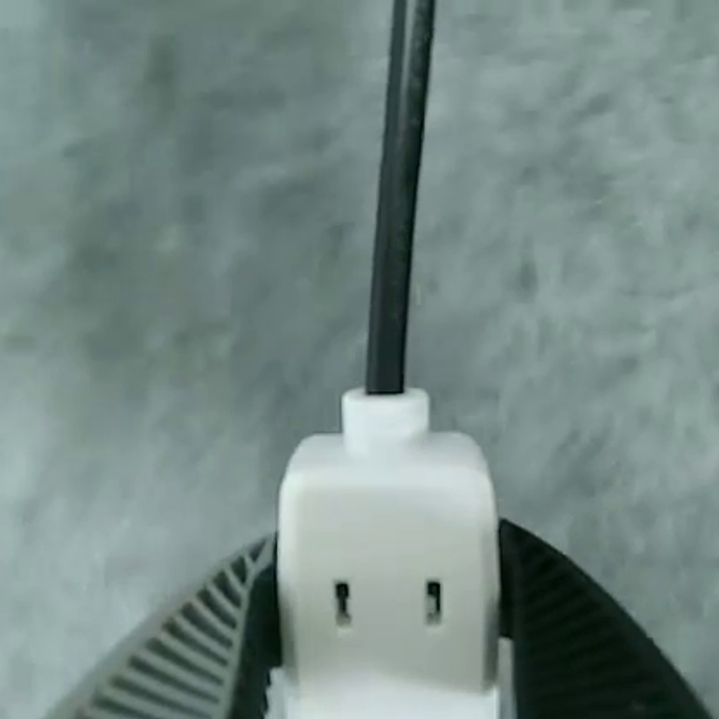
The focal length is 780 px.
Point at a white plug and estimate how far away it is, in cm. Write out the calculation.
Location: (387, 524)
Endpoints: (279, 591), (498, 591)
Apparent span = 498 - 279 = 219 px
Physical span: about 3.1 cm
Depth = focal length * physical span / apparent span = 780 * 3.1 / 219 = 11.0 cm
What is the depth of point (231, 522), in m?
0.169
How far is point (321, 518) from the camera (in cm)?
10.7
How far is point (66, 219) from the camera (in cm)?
15.5
